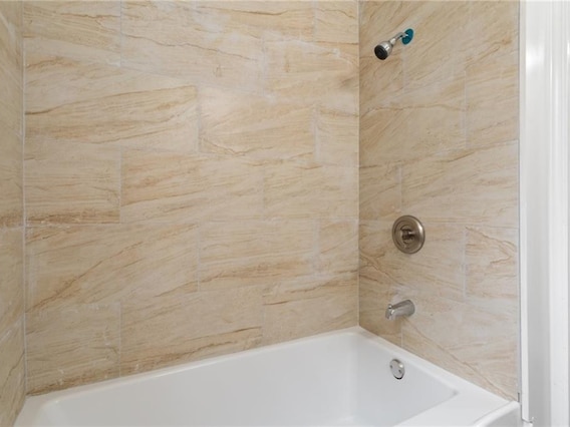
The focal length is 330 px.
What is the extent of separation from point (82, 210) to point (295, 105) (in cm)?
94

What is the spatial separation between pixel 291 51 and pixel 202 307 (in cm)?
115

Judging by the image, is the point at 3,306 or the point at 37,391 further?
the point at 37,391

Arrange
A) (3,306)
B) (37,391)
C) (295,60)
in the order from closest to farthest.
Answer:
(3,306)
(37,391)
(295,60)

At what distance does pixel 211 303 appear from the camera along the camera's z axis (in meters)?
1.31

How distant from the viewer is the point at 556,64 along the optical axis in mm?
938

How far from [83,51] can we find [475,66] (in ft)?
4.30

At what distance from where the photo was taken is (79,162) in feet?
3.64

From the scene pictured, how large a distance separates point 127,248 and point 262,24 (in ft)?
3.47

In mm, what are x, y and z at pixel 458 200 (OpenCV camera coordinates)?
(600, -44, 1157)

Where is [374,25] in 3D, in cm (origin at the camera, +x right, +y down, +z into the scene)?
(41, -86, 152)

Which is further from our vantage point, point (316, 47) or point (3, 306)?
point (316, 47)

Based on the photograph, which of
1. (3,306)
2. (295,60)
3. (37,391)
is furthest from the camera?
(295,60)

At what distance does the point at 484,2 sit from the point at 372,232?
0.93 meters

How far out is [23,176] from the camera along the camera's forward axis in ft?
3.41

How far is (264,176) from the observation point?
1403mm

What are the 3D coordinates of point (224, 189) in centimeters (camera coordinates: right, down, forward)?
(-24, -9, 133)

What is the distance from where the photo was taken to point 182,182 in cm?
125

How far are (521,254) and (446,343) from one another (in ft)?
1.43

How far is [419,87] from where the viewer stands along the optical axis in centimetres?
130

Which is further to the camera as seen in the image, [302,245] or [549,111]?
[302,245]

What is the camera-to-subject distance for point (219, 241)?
1.32 meters

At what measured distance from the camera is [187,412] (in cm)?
123
